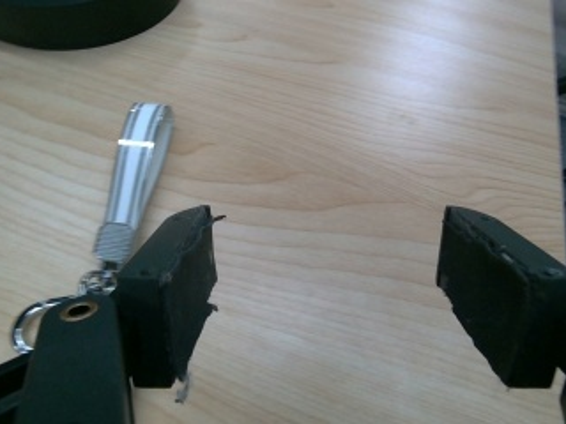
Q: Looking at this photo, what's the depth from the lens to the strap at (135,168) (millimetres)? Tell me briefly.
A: The strap at (135,168) is at a depth of 182 millimetres.
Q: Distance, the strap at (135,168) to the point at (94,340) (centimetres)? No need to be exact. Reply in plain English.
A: Straight-line distance, the strap at (135,168) to the point at (94,340): 13 centimetres.
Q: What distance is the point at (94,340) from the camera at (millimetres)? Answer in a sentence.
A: Along the camera's viewing axis, the point at (94,340) is 61 millimetres out.
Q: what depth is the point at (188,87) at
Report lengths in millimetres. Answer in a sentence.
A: From where the picture was taken, the point at (188,87) is about 234 millimetres away.
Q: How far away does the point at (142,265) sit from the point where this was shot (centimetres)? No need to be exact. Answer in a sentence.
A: The range from the camera to the point at (142,265) is 7 centimetres.
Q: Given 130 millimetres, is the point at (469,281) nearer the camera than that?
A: Yes
